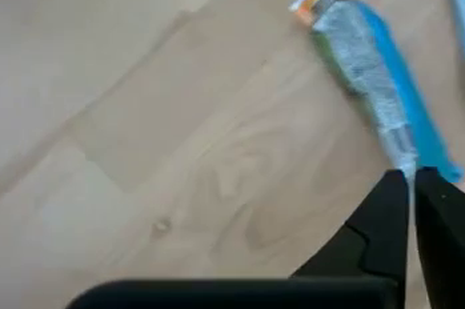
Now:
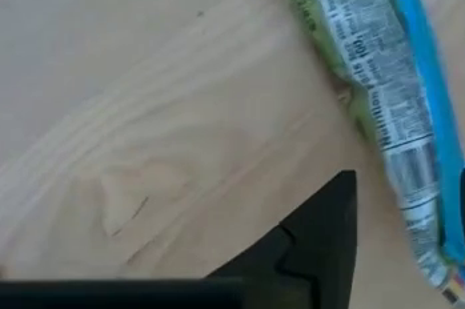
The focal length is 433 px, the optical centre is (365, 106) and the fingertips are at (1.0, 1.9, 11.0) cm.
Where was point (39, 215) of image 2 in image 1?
[185, 189]
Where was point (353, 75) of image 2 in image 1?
[356, 87]
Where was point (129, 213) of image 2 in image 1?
[233, 187]
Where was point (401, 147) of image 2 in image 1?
[389, 127]
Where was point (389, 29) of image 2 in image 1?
[373, 58]
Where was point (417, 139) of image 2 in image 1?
[398, 121]
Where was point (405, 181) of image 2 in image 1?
[394, 148]
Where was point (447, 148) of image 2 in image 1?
[419, 124]
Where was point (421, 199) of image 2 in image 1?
[406, 159]
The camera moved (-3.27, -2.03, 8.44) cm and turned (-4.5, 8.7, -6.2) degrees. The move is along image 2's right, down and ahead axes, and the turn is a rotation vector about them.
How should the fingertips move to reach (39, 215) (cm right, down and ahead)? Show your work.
Match in image 1: (185, 189)
Lens distortion: small
Corrected for the turn = (185, 189) rotated by (4.5, -8.7, 6.2) degrees = (98, 135)
Shift in y = 135 - 215 = -80 px
Pixels from centre = 135 - 106 = 29 px
Depth = (focal length * move down - pixels from centre * move ahead) / shift = (433 * (-2.03) - 29 * 8.44) / (-80) = (-878.99 - 244.76) / (-80) = -1123.75 / (-80) = 14.0 cm
Right of the camera ≈ -10.7 cm
Down from the camera ≈ 3.6 cm
Offset = (right, down, depth) - fingertips = (-10.7, 3.6, 14.0) - (1.0, 1.9, 11.0) = (-11.7, 1.7, 3.0) cm
Between the fingers? no
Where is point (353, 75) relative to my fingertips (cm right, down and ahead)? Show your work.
Match in image 1: (356, 87)
Lens distortion: small
Corrected for the turn = (356, 87) rotated by (4.5, -8.7, 6.2) degrees = (293, 48)
Shift in x = 293 - 353 = -60 px
Pixels from centre = 293 - 365 = -72 px
Depth = (focal length * move right - pixels from centre * move ahead) / shift = (433 * (-3.27) - (-72) * 8.44) / (-60) = (-1415.91 - (-607.68)) / (-60) = -808.23 / (-60) = 13.5 cm
Right of the camera = (x - centre x) * depth / focal length = (353 - 365) * 13.5 / 433 = -0.4 cm
Down from the camera = (y - centre y) * depth / focal length = (75 - 106) * 13.5 / 433 = -1.0 cm
Offset = (right, down, depth) - fingertips = (-0.4, -1.0, 13.5) - (1.0, 1.9, 11.0) = (-1.4, -2.9, 2.5) cm
Between the fingers? no
